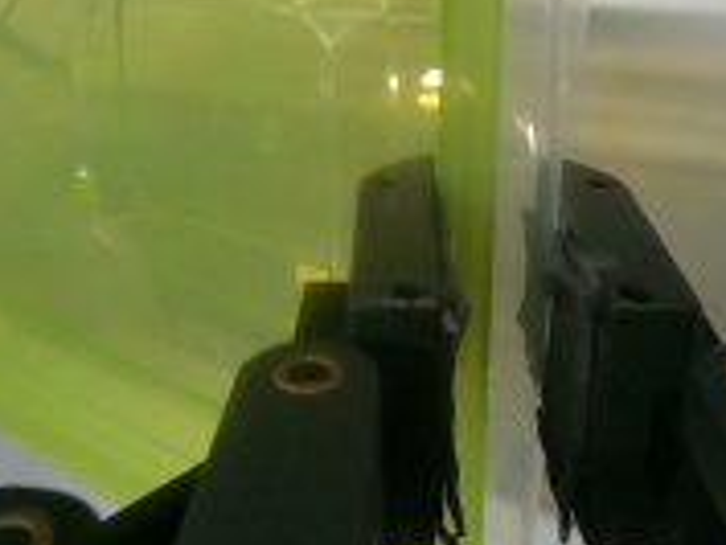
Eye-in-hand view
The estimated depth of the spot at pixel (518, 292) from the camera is 95 mm.
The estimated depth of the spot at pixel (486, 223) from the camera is 92 mm.
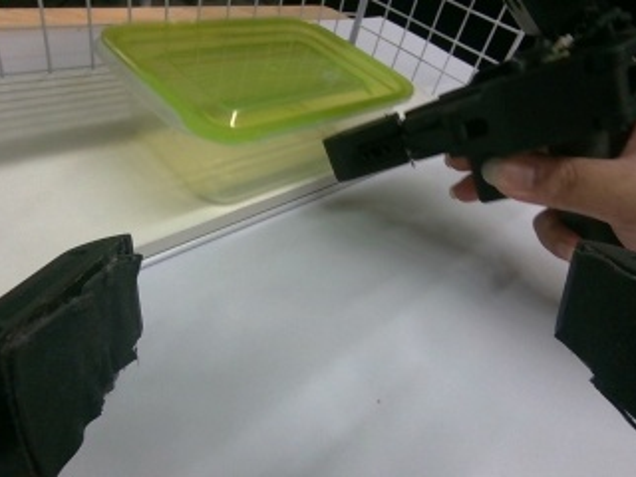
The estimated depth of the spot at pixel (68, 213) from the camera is 186 mm.
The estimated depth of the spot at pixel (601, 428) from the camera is 195 mm.
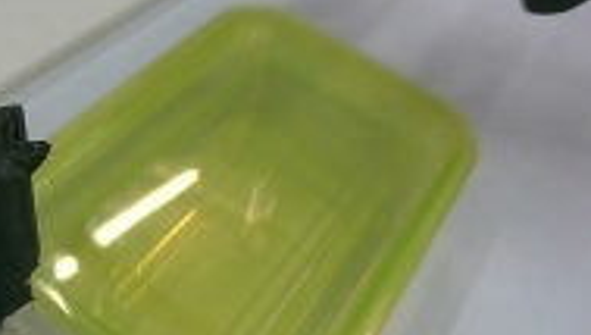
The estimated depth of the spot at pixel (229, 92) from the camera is 289 mm.
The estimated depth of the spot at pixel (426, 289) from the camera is 261 mm.
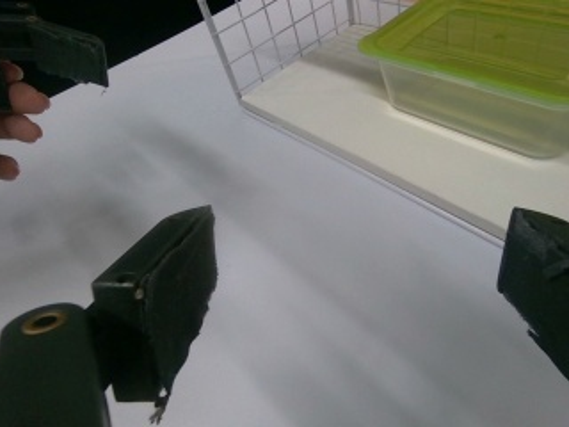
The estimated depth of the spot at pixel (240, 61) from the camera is 427 mm.
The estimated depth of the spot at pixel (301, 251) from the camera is 238 mm.
